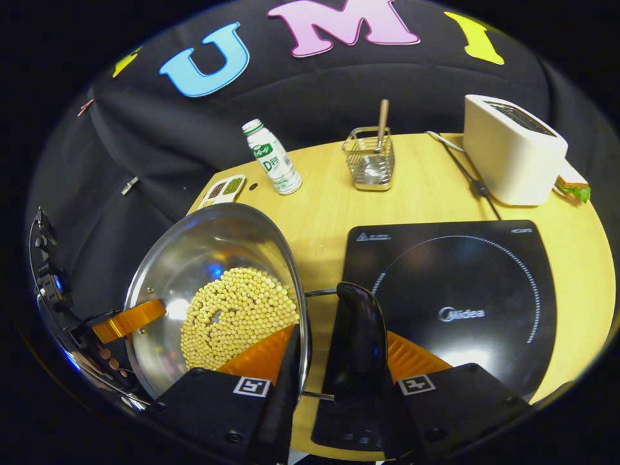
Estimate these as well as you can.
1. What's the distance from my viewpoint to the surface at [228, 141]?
0.668 m
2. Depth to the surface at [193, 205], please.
0.668 m
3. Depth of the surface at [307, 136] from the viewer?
0.660 m
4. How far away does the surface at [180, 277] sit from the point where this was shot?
0.222 m
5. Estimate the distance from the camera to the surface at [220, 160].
0.727 m
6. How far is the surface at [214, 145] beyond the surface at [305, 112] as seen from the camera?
0.090 m
